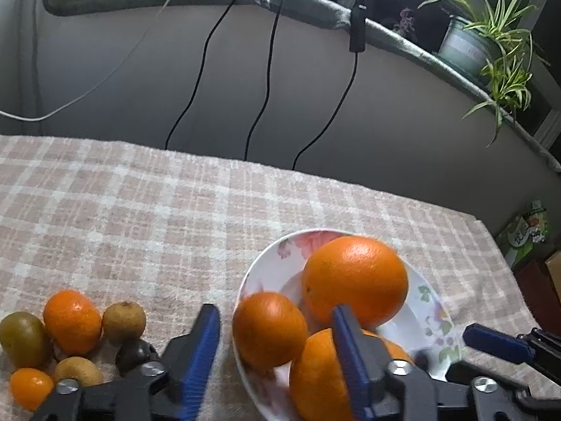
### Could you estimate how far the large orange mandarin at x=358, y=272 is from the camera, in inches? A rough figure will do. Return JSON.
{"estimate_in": 7}

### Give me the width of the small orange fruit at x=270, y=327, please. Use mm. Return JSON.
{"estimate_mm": 35}

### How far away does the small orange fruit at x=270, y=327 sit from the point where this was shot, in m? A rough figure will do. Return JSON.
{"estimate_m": 0.13}

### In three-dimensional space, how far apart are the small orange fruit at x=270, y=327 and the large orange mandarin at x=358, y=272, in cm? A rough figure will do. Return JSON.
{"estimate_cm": 7}

